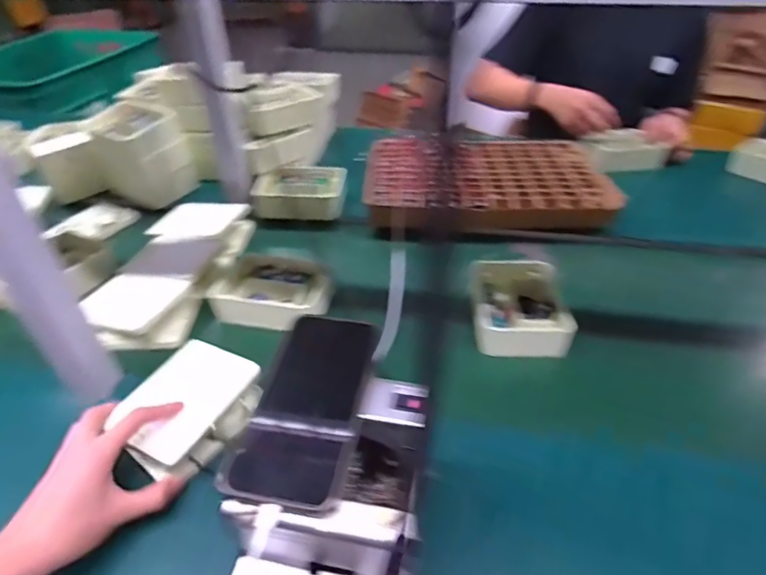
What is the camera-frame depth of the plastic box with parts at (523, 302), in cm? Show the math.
Edge pixels: (473, 324), (577, 324)
Actual size parallel to the image plane ≈ 13.8 cm
Apparent size = 577 − 473 = 104 px
Focal length ≈ 480 px
Distance from the camera = focal length × actual size / apparent size = 480 × 13.8 / 104 = 63.7 cm
